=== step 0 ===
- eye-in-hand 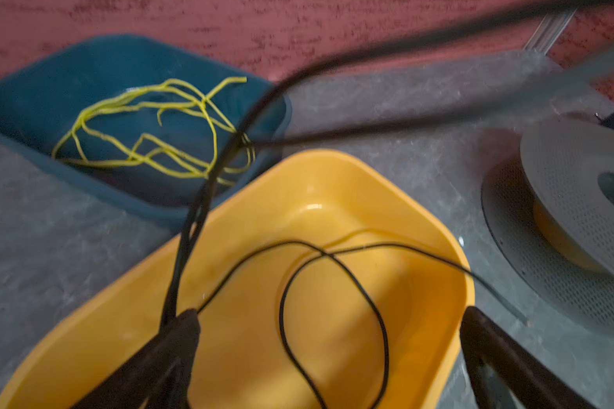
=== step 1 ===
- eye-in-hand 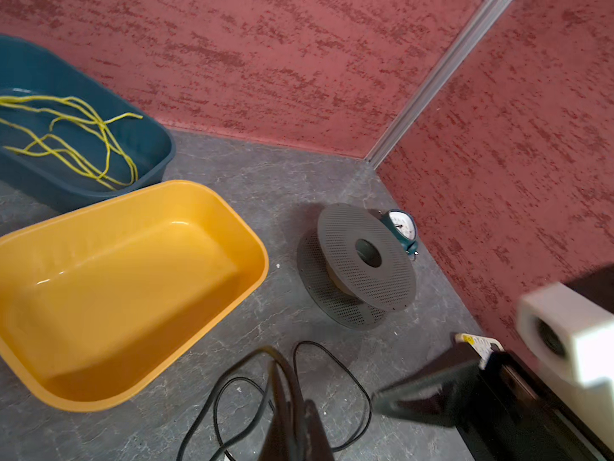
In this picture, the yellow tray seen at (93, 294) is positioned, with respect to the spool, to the left.
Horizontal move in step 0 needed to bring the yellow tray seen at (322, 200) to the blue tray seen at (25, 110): left.
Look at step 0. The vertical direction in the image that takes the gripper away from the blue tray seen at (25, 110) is down.
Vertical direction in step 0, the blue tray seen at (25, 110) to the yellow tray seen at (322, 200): down.
